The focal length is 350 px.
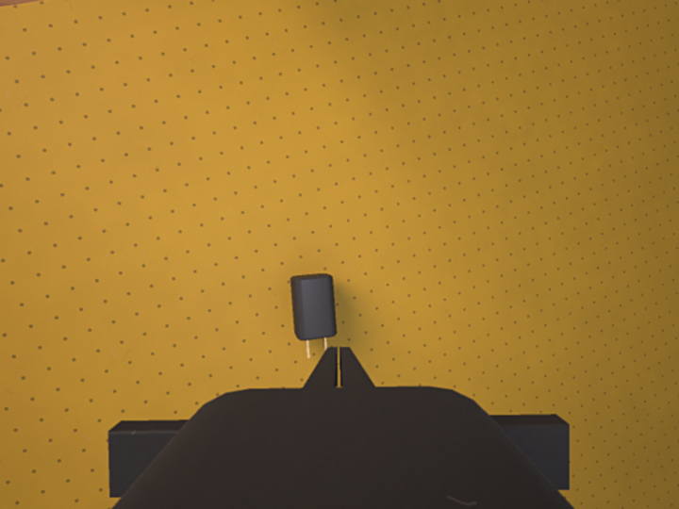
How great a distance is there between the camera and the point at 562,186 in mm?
318

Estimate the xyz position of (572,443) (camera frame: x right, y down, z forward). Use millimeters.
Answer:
(216, 175, 325)

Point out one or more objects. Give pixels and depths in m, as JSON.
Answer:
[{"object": "plug", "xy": [313, 307], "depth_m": 0.236}]

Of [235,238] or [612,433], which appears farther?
[612,433]

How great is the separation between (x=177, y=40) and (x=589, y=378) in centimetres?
44.1

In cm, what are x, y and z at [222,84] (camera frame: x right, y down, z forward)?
(-8.2, -11.9, 24.5)

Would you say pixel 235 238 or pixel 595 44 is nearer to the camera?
pixel 235 238

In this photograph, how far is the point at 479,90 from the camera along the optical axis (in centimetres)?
29.6

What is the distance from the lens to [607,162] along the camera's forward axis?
0.33 m

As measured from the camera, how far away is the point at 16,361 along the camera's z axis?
218 mm

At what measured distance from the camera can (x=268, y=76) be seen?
25.3 cm

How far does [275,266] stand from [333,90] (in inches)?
5.46

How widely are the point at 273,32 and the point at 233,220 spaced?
0.455ft

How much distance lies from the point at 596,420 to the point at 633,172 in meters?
0.24

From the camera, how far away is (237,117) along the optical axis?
0.814ft

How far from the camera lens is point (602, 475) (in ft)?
1.10

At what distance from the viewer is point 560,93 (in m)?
0.32

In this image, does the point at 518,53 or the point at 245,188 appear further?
the point at 518,53
